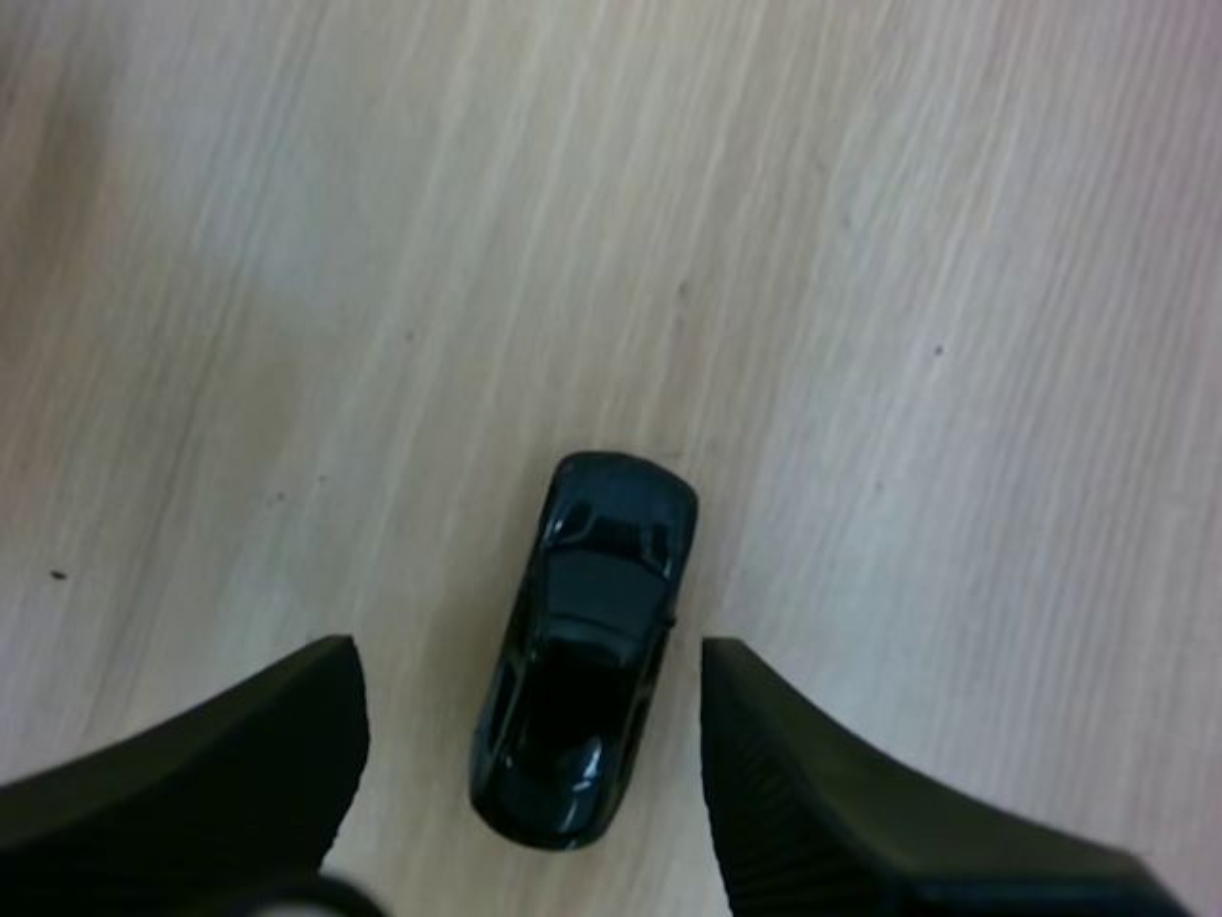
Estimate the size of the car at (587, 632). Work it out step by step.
True span ≈ 6.8 cm
Opposite edges: (527, 845), (637, 459)
Span in the image = √((637 − 527)² + (845 − 459)²) = 401 px
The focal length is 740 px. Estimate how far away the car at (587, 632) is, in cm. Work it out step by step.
Depth = focal length × true span / span in the image = 740 × 6.8 / 401 = 12.5 cm
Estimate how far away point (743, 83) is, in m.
0.15
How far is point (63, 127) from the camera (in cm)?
14.1
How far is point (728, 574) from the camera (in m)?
0.14
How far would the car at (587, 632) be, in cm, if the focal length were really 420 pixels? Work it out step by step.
Depth = focal length × true span / span in the image = 420 × 6.8 / 401 = 7.1 cm
